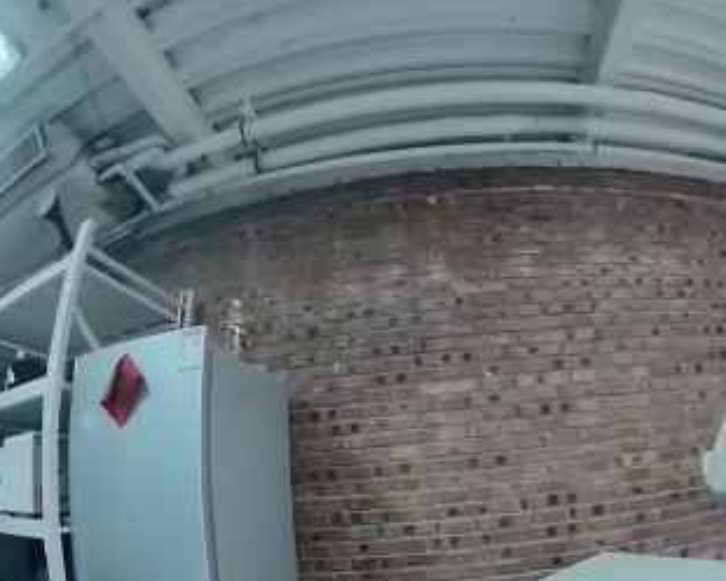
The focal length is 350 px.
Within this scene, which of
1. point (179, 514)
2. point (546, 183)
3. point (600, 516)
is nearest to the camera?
point (179, 514)

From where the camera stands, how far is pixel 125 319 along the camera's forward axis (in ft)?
5.069

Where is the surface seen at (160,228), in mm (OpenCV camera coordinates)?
(-1159, -404, 2070)

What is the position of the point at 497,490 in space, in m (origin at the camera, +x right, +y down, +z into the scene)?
(0.464, 0.685, 1.031)

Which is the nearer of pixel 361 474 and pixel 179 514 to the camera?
pixel 179 514

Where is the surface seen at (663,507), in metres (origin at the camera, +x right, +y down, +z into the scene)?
(1.107, 0.725, 0.831)

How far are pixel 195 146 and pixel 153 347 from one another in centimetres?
105.8

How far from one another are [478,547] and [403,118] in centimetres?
178.3

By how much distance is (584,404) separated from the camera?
1098mm

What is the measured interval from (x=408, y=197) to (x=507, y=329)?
0.778 meters

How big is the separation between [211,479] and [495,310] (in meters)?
1.137

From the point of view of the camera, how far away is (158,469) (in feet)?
2.491

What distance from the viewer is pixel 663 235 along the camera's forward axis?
135.3 cm

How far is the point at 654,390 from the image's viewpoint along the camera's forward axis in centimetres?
105.1

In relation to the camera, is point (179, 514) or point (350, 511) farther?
point (350, 511)

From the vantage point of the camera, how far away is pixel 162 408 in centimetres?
82.9

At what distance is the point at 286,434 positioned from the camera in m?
1.236

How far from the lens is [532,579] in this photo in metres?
0.845

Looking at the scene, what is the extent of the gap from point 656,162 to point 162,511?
2.406m

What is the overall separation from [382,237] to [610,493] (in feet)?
4.614

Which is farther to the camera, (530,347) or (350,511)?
(530,347)

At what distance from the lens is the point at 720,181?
143.7 cm

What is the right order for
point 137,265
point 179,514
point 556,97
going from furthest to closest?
1. point 137,265
2. point 556,97
3. point 179,514
